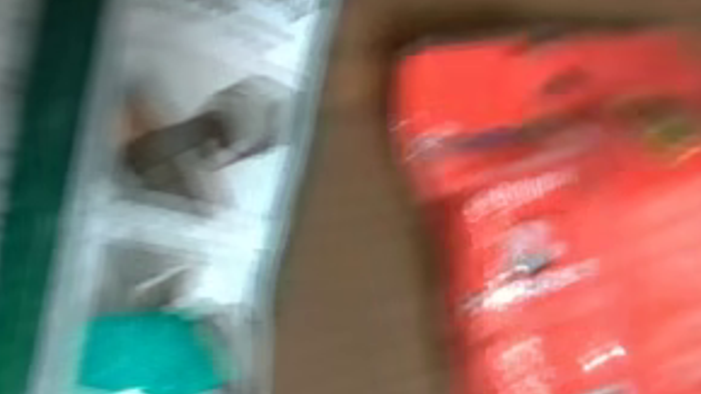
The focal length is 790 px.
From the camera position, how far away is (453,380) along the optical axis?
24.3 cm

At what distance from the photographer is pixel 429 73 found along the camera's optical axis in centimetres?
21.7

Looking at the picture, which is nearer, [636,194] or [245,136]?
[245,136]

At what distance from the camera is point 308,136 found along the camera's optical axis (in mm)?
221

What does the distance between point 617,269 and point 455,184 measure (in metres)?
0.056

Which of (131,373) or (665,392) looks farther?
(665,392)

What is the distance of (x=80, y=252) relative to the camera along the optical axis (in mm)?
187

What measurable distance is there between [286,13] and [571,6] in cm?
10.7

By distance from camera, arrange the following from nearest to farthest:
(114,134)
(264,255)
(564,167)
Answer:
(114,134)
(264,255)
(564,167)

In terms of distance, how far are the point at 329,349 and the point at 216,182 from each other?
62 mm

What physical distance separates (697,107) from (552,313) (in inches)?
3.07

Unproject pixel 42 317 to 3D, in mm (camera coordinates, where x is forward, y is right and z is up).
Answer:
(183, -75, -30)

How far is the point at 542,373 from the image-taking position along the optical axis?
0.235 metres

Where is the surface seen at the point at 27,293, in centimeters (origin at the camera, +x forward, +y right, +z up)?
(18.1, -7.8, -2.3)

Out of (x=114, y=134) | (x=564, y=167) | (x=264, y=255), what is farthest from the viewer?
(x=564, y=167)

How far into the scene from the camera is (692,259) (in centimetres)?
24.8

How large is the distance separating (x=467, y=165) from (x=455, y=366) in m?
0.061

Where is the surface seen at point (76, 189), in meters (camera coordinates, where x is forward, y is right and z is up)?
(0.186, -0.067, 0.002)

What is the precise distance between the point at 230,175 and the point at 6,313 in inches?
2.58

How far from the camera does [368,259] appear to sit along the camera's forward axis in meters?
0.232

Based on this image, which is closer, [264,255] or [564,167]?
[264,255]

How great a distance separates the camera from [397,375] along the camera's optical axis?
23.9 centimetres

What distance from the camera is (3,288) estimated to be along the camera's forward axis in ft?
0.585
